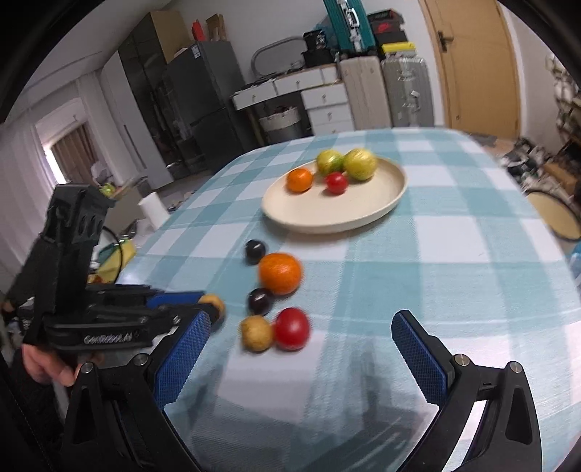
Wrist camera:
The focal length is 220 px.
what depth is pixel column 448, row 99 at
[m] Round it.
1.37 metres

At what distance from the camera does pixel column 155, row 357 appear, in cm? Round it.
7 centimetres

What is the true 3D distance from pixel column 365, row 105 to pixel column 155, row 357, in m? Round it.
1.80 metres

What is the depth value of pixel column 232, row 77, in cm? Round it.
163 centimetres

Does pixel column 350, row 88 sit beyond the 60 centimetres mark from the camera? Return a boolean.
True

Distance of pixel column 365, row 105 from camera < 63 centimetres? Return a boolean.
False

